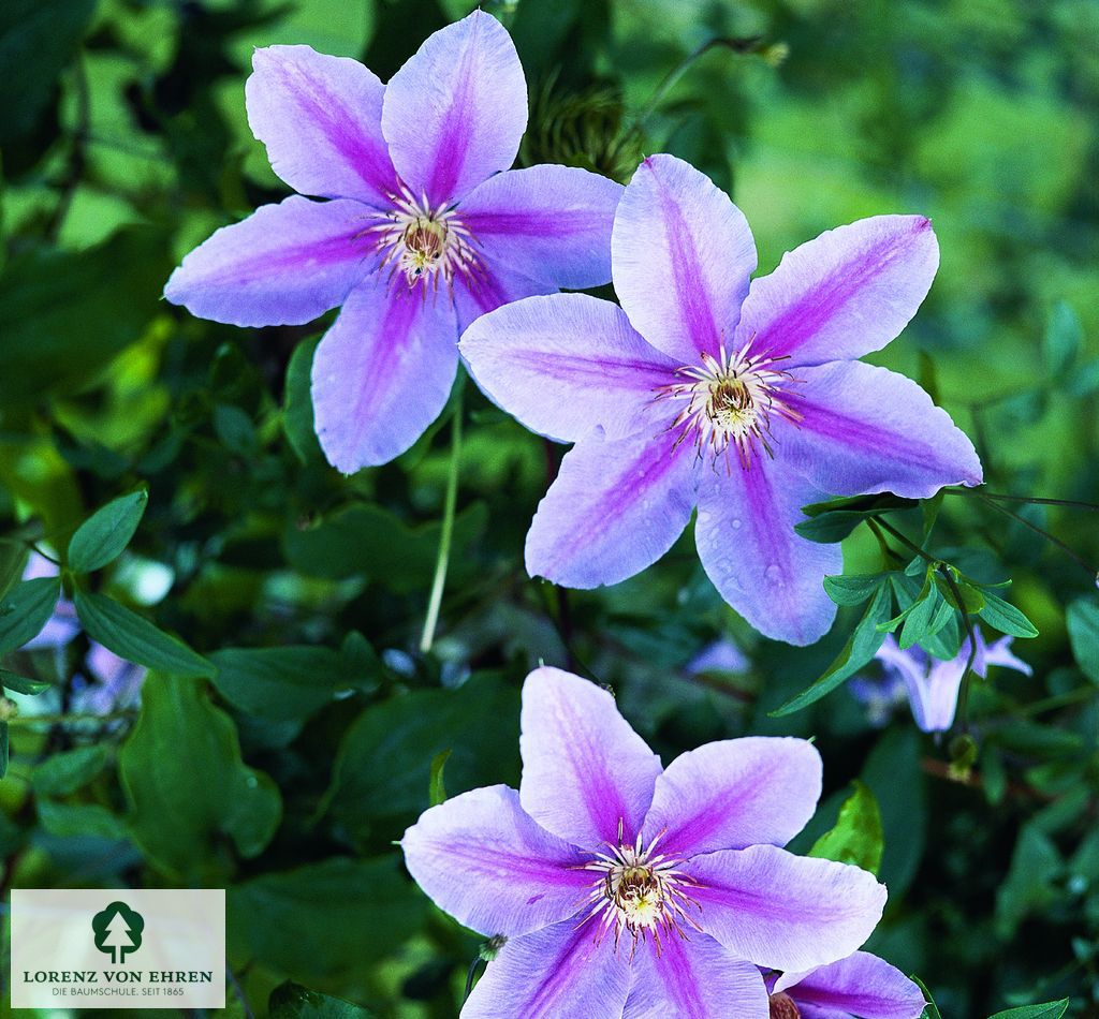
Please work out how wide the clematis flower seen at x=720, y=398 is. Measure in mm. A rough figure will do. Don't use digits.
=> One hundred twenty millimetres.
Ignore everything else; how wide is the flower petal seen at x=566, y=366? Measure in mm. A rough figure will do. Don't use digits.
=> Thirty-five millimetres.
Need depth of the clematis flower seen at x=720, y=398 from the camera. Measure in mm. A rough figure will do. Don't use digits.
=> Four hundred seventeen millimetres.
